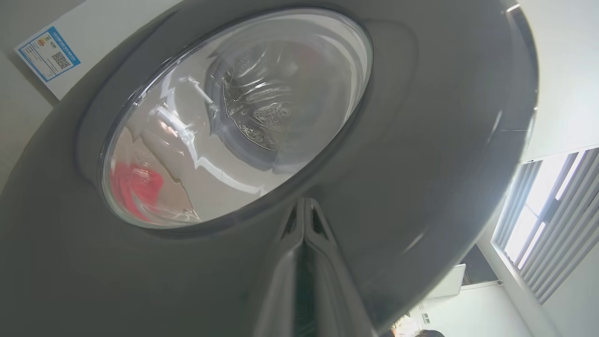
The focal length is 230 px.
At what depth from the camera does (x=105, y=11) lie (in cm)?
32.4

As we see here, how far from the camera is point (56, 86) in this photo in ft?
1.190

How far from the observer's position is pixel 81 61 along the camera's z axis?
1.151 ft

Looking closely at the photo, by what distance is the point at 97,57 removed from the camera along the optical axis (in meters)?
0.352

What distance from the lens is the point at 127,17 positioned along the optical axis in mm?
332

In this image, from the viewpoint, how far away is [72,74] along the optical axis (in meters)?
0.358

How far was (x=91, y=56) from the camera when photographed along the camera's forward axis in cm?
35.0
